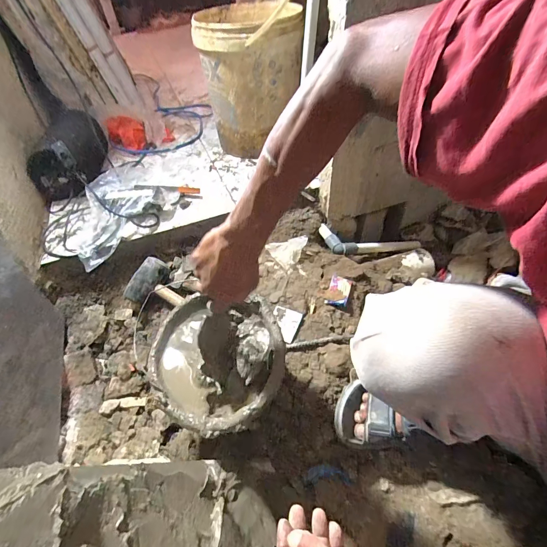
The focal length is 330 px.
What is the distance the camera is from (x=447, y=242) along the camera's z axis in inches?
40.25

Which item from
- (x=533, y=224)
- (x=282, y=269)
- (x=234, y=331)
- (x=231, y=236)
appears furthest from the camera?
(x=282, y=269)

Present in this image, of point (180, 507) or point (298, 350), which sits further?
point (298, 350)

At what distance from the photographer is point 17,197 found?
77.3 centimetres

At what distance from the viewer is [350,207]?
91.4cm

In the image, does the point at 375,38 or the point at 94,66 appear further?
the point at 94,66

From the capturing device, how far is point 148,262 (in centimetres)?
77.6

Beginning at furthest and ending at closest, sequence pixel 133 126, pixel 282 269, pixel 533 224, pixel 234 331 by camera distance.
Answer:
pixel 133 126
pixel 282 269
pixel 234 331
pixel 533 224

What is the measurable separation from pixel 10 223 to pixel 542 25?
0.893 meters

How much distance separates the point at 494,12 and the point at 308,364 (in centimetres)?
57.8

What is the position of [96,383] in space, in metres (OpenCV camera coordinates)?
(-0.389, 0.240, 0.714)

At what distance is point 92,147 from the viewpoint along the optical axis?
0.983m

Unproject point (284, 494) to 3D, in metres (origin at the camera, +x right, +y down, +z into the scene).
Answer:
(0.017, 0.360, 0.547)

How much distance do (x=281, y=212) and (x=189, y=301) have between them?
307 millimetres

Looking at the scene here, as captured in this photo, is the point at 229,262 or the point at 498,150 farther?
the point at 229,262

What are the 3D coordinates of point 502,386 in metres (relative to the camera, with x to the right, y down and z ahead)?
(0.167, 0.082, 0.245)

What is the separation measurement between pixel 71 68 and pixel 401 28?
1297 mm

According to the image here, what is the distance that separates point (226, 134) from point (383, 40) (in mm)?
846

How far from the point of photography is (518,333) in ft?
0.886

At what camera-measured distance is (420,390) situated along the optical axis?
24.7cm

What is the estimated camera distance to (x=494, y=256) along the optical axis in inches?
37.88

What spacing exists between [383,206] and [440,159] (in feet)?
2.360

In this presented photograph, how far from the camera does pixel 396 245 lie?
97.2cm
